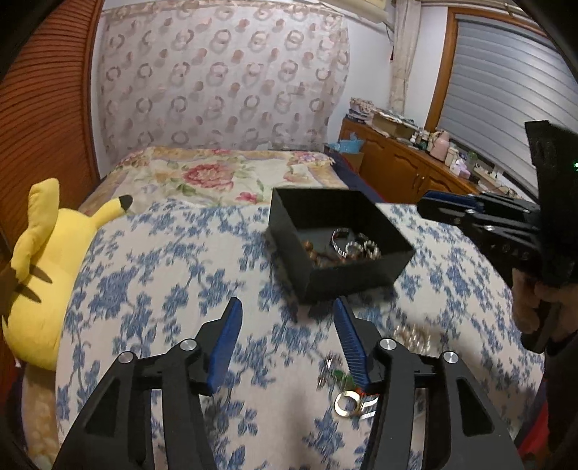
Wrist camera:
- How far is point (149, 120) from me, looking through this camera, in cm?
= 142.7
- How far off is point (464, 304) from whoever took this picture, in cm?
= 23.8
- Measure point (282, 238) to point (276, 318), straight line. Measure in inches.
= 3.4
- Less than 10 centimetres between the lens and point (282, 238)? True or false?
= False
